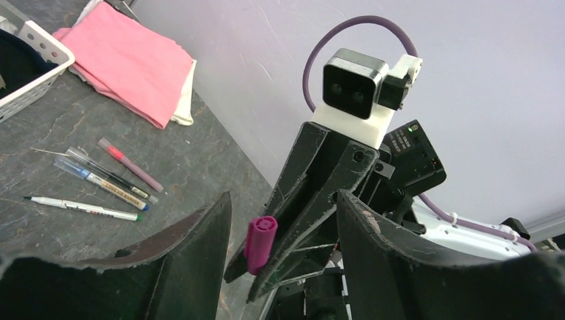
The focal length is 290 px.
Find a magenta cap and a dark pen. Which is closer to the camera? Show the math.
Magenta cap: pixel (262, 229), depth ≈ 15.0 cm
Dark pen: pixel (73, 153), depth ≈ 39.8 cm
Depths: 15.0 < 39.8
Closer to the camera: magenta cap
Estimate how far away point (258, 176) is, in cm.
73.2
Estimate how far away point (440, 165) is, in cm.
26.6
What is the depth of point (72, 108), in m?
0.437
